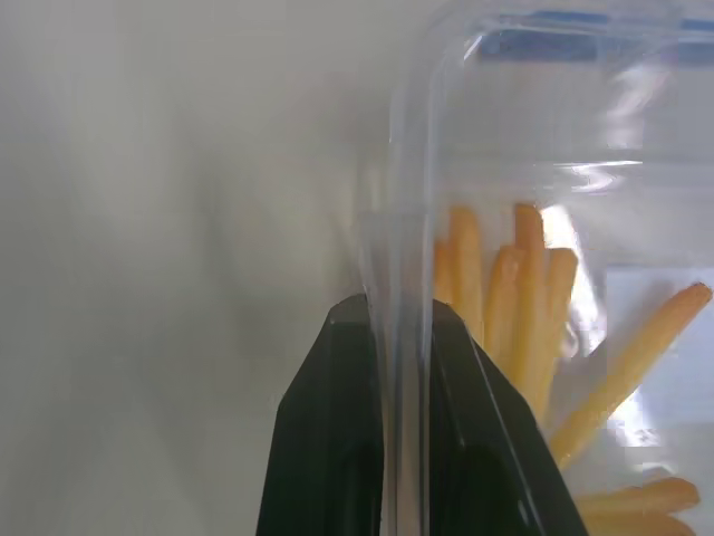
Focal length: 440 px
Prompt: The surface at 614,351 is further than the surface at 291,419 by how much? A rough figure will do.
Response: Roughly 0.06 metres farther from the camera.

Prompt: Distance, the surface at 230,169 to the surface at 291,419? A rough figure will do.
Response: The distance is about 0.08 metres.

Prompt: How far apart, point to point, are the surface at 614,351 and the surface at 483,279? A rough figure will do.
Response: Best guess: 0.05 metres.

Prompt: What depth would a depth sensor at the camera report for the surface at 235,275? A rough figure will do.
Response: It's 0.12 metres away.

